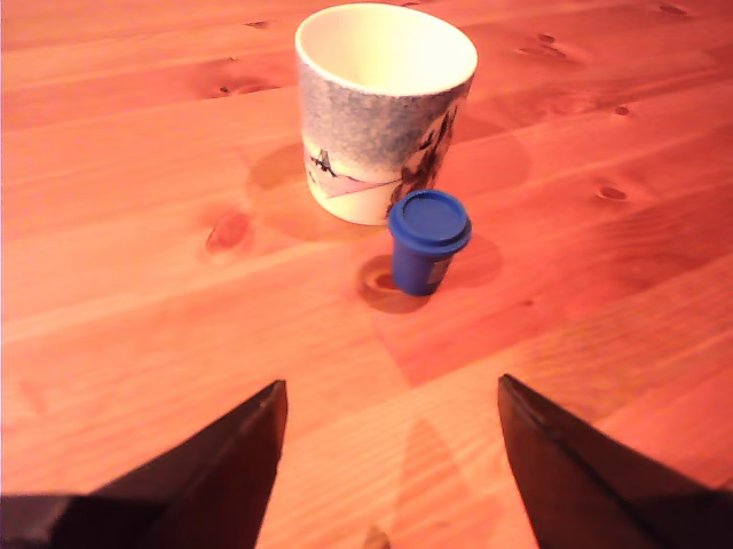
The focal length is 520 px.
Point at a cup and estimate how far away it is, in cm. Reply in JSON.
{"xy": [385, 71], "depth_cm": 28.3}
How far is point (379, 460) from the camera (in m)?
0.20
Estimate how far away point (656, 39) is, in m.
0.47
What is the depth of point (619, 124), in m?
0.37
